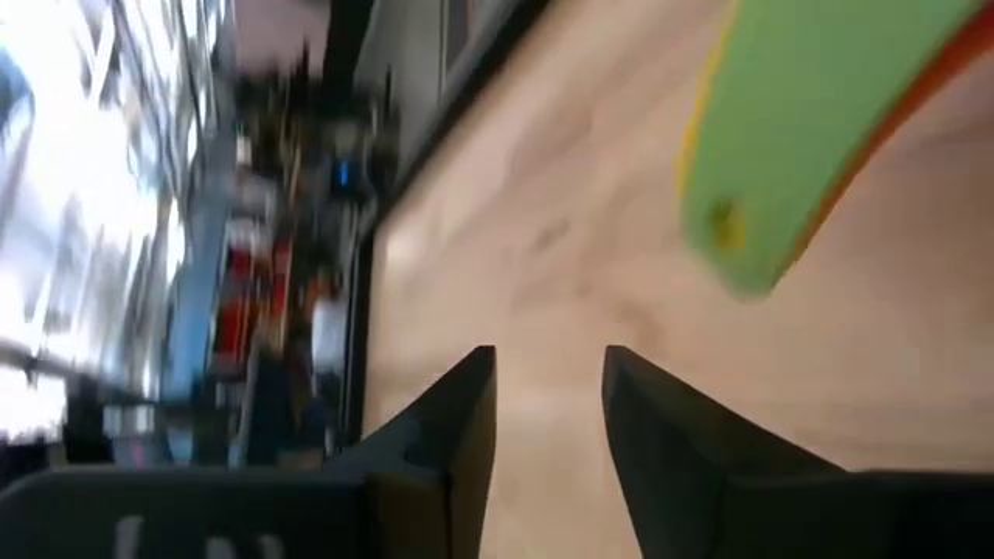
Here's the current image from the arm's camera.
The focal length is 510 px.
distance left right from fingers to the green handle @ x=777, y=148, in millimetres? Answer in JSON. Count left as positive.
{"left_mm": -35}
